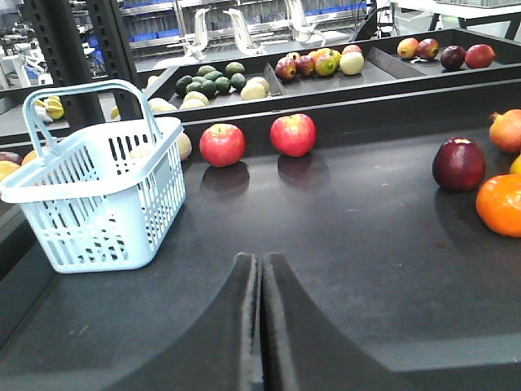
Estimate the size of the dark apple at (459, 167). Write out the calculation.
Real size: about 8.5 cm
Endpoints: (459, 138), (459, 191)
Apparent size = 191 - 138 = 53 px
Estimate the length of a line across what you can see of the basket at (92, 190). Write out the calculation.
Real size: about 26.9 cm
Endpoints: (91, 83), (93, 271)
Apparent size = sqrt((93 - 91)^2 + (271 - 83)^2) = 188 px
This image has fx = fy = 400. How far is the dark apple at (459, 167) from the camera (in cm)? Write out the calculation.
Depth = focal length * real size / apparent size = 400 * 8.5 / 53 = 64.2 cm
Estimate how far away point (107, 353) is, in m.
0.457
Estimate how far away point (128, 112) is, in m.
1.007
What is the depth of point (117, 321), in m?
0.501
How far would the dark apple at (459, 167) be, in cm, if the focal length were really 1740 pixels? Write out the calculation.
Depth = focal length * real size / apparent size = 1740 * 8.5 / 53 = 279.1 cm
